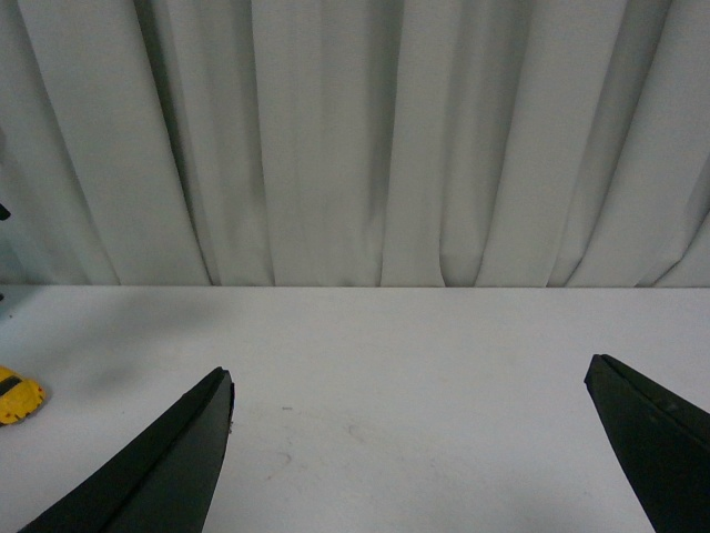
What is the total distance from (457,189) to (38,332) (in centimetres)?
52.5

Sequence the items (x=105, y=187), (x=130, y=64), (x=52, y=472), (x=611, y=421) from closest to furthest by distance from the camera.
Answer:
(x=611, y=421) < (x=52, y=472) < (x=130, y=64) < (x=105, y=187)

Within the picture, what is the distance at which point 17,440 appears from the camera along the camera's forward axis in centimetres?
39.5

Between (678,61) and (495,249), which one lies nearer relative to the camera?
(678,61)

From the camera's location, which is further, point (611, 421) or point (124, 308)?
point (124, 308)

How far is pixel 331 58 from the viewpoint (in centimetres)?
42.3

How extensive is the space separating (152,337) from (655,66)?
0.598 meters

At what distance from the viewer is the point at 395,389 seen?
1.458 feet

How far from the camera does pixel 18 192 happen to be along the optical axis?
0.528 metres

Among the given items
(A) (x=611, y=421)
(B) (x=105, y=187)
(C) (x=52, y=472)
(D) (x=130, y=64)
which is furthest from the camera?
(B) (x=105, y=187)

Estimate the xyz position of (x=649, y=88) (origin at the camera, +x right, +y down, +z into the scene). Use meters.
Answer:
(0.287, -0.179, 0.427)

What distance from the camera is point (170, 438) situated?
0.243 ft

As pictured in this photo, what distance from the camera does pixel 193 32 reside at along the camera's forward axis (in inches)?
16.26

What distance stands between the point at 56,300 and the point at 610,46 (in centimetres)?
69.7

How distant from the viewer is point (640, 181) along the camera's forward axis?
0.475m

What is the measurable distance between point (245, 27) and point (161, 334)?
347 millimetres

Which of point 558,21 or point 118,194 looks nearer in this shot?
point 558,21

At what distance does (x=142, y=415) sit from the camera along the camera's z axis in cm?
41.7

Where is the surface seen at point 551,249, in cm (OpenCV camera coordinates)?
(23.9, -2.7, 53.5)

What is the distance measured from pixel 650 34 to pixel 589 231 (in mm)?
214

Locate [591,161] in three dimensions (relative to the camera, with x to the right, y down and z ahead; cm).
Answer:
(26.2, -12.2, 48.6)

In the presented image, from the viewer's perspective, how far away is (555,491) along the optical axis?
347mm
